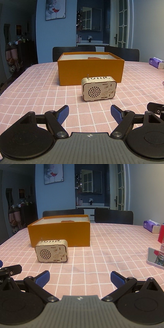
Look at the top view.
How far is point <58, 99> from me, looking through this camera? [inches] ~12.6 inches
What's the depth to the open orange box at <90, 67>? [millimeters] ~375 millimeters
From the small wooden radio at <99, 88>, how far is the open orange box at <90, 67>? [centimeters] ~11.6 centimeters
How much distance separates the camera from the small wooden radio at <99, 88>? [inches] ~11.4 inches
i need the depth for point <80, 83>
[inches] ~16.0 inches
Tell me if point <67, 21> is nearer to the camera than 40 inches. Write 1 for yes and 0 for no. 0
